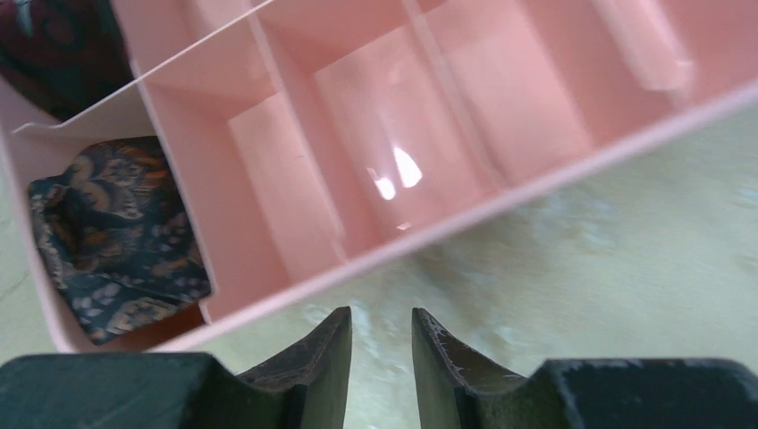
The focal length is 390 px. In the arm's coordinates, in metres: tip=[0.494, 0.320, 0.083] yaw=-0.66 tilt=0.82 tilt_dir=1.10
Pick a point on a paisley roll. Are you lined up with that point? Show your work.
Paisley roll: pixel (116, 236)
Where the gripper would land if lowered straight down: (403, 294)
Error right in the image ~ -0.093 m
Error up in the image ~ 0.030 m
Image right, in the arm's axes = (cos(yaw), sin(yaw)) = (cos(-0.66), sin(-0.66)) = (0.790, -0.613)
Image up, in the arm's axes = (-sin(yaw), cos(yaw)) = (0.613, 0.790)
Move = error right * image right + error up * image up = -0.093 * (0.790, -0.613) + 0.030 * (0.613, 0.790) = (-0.055, 0.081) m
New position = tip + move = (0.494, 0.320) + (-0.055, 0.081) = (0.439, 0.401) m
Distance to move = sqrt((-0.055)**2 + 0.081**2) = 0.098 m
Lined up (within 0.02 m)? 0.098 >= 0.02, so no
